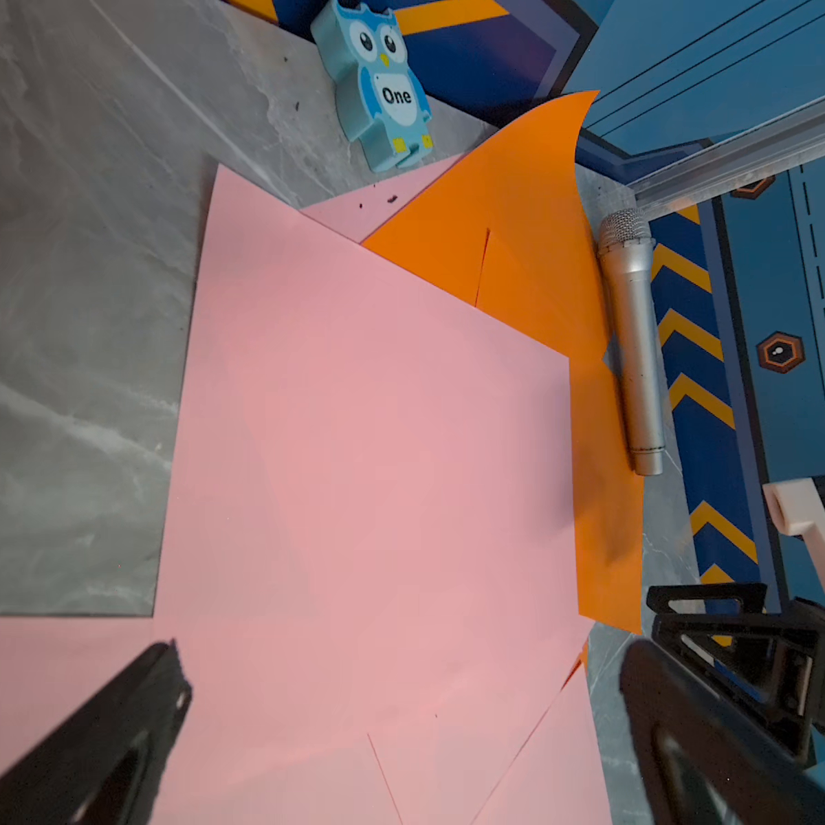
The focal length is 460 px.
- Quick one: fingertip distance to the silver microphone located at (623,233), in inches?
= 16.8
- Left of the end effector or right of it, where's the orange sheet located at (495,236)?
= right
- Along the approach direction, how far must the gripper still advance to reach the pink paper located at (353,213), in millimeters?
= 184
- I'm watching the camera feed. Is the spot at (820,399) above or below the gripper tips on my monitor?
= above
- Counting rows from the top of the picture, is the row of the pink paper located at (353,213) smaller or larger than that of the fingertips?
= smaller
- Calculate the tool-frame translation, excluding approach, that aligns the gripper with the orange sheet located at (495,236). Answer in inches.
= 2.5 to the right / 1.6 up
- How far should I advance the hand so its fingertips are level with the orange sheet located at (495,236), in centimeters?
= 27.4
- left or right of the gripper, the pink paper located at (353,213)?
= left
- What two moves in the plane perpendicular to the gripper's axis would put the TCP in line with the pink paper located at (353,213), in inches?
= 1.0 to the left / 2.5 up
